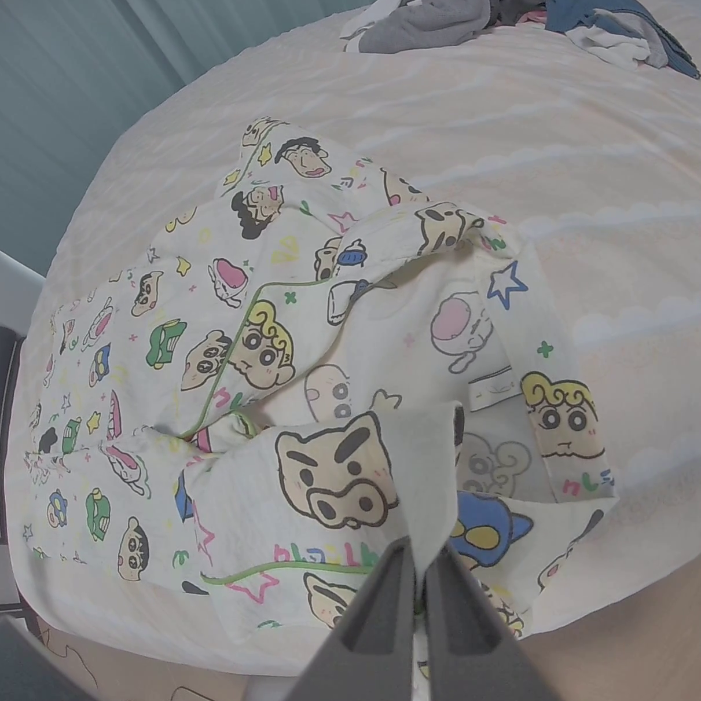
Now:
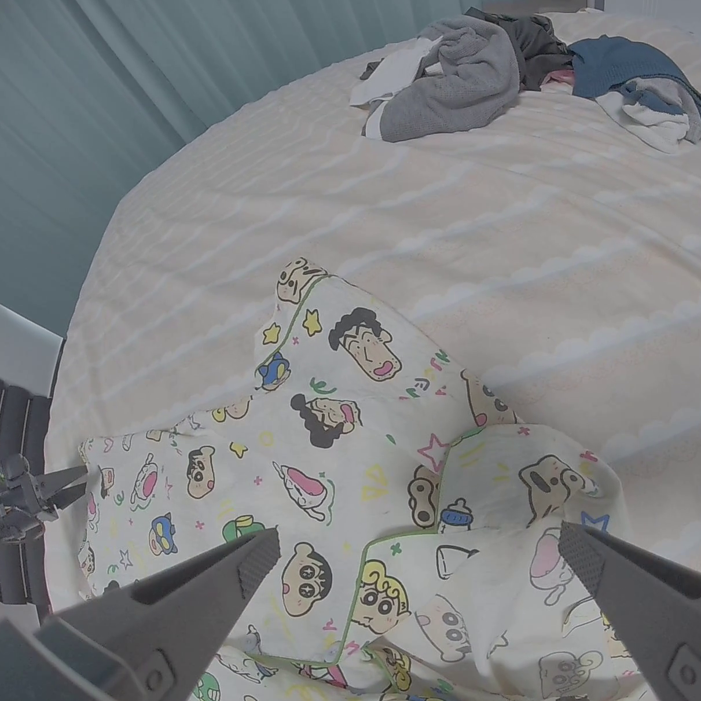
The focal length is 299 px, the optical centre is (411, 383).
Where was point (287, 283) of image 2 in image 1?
[251, 132]
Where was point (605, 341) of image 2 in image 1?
[527, 158]
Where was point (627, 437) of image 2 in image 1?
[545, 221]
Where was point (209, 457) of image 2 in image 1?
[156, 279]
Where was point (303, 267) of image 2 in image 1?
[266, 120]
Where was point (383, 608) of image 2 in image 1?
[265, 359]
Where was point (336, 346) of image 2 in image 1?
[278, 159]
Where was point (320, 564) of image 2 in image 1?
[226, 344]
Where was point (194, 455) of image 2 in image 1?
[144, 280]
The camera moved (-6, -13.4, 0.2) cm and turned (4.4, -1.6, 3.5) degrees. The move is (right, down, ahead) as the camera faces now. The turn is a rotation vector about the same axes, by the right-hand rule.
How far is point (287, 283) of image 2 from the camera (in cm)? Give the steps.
Match in image 1: (251, 132)
Lens distortion: too large to triangulate
Estimated depth: about 24.0 cm
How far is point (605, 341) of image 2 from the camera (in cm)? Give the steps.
Match in image 1: (527, 158)
Lens distortion: too large to triangulate
Estimated depth: about 19.9 cm
